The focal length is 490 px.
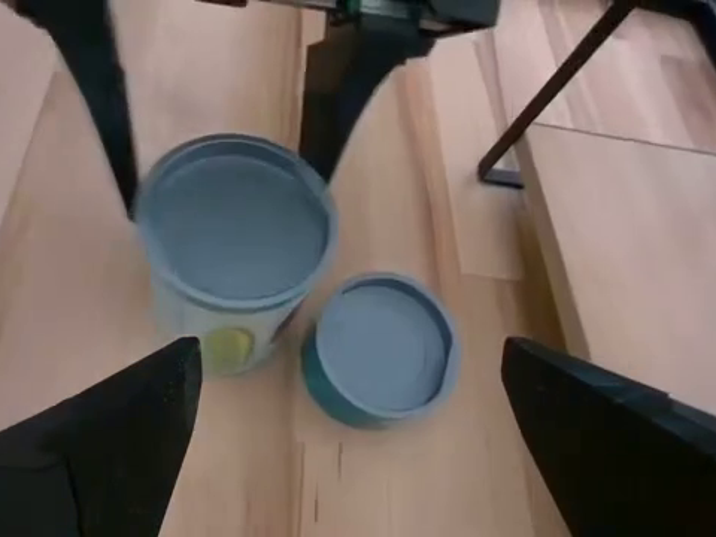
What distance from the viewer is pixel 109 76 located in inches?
5.50

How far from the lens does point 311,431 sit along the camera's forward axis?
21.2 centimetres

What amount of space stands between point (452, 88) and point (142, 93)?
8.12 inches

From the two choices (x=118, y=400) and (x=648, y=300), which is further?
(x=648, y=300)

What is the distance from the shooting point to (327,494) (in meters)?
0.203

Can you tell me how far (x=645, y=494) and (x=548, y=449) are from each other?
22 millimetres

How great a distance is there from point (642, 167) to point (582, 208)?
0.205 ft

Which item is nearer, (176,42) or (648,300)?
(648,300)

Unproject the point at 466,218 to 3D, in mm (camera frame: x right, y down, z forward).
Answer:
(63, -30, 295)

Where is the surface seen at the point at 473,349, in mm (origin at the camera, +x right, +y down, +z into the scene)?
(59, 42, 257)

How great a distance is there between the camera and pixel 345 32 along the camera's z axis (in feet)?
0.539

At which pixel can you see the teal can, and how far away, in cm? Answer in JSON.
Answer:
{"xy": [381, 343], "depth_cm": 21.1}

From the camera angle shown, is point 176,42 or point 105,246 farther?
point 176,42

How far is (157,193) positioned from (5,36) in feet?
0.631

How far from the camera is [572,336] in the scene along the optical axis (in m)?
0.229

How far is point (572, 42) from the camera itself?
0.420 m

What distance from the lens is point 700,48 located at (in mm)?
480

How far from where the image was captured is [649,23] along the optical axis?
0.475 meters
